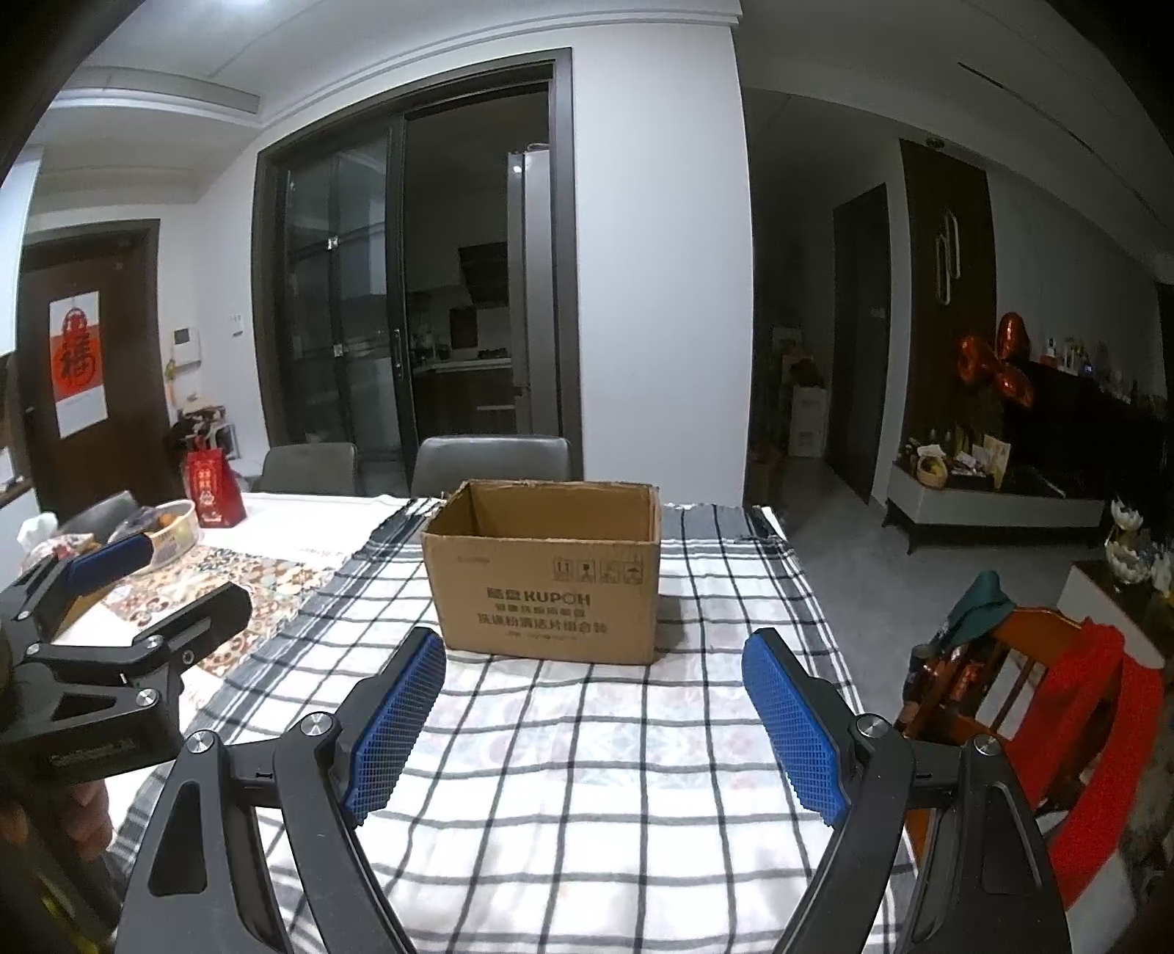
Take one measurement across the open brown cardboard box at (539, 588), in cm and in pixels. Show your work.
Real size ≈ 20.6 cm
Edges: (537, 659), (543, 481)
Size in pixels = √((543 - 537)² + (659 - 481)²) = 178 px
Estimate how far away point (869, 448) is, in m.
2.560
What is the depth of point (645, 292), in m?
1.371
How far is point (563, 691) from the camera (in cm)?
42.3
